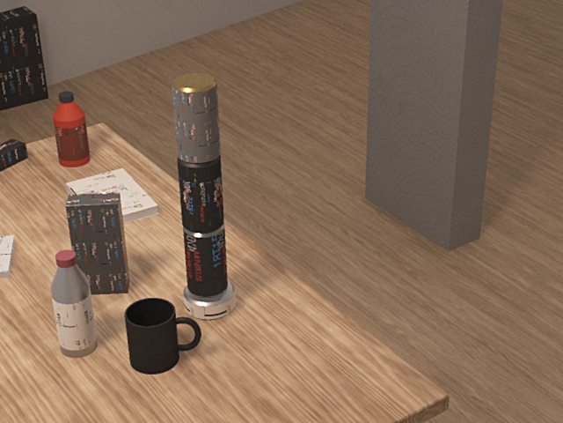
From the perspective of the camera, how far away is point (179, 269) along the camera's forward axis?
1.76m

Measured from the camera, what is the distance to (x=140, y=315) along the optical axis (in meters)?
1.54

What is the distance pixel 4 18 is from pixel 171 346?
118.54 inches

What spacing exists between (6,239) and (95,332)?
1.219 feet

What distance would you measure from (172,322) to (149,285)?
0.785 feet

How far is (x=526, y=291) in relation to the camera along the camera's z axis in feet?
10.13

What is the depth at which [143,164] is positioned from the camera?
2108 millimetres

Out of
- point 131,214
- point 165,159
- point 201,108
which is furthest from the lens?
point 165,159

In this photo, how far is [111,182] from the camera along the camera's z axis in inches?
78.67

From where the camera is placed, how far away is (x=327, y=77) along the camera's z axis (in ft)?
15.02

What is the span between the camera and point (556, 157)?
3856 millimetres

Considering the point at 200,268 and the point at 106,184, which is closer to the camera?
the point at 200,268

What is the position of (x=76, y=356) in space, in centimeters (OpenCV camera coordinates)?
(-31.7, 22.3, 154.9)

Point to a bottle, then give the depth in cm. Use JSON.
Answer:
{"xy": [70, 132], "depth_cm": 206.1}

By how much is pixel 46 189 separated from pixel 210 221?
1.970ft

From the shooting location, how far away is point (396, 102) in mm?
3282

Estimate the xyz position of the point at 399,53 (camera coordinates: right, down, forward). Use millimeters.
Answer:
(376, -502, 3190)

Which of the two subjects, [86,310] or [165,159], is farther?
[165,159]
